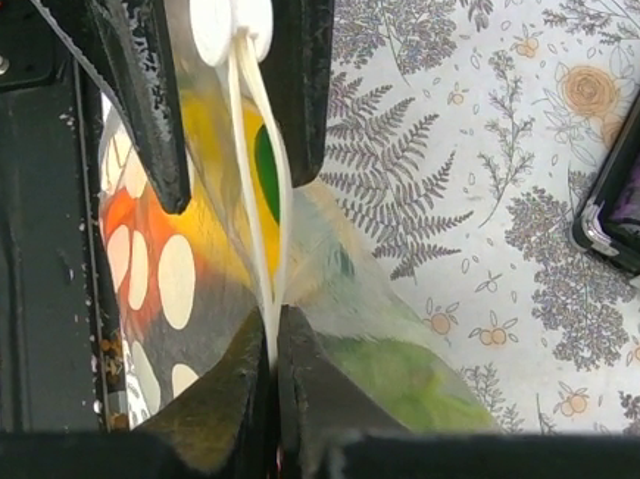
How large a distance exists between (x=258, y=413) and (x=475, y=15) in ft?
1.443

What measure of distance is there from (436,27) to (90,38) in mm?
360

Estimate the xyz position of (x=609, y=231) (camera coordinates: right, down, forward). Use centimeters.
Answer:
(17.1, -0.5, 38.7)

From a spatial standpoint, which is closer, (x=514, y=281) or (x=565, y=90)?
(x=514, y=281)

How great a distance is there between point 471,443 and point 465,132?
0.422m

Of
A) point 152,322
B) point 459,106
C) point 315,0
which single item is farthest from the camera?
point 459,106

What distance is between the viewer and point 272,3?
12.7 centimetres

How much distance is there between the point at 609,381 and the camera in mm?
401

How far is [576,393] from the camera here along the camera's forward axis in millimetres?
398

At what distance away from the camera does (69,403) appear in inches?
14.62

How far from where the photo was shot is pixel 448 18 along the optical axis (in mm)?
462

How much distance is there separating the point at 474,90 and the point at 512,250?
0.379 ft

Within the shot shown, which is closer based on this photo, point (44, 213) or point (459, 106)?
point (44, 213)

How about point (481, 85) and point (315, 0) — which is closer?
point (315, 0)

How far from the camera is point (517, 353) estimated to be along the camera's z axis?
15.81 inches

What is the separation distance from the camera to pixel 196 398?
0.289 ft

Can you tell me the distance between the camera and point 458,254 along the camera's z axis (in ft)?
1.363

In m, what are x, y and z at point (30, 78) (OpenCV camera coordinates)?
(-0.196, -0.109, 0.418)

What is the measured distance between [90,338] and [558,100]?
0.350m

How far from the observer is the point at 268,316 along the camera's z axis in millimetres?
124

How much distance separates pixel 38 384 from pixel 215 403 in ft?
1.089

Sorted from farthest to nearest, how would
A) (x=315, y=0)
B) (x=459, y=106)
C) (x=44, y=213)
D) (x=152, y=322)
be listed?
1. (x=459, y=106)
2. (x=44, y=213)
3. (x=152, y=322)
4. (x=315, y=0)

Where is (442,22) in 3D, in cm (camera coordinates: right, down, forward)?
(8.7, -15.5, 46.0)
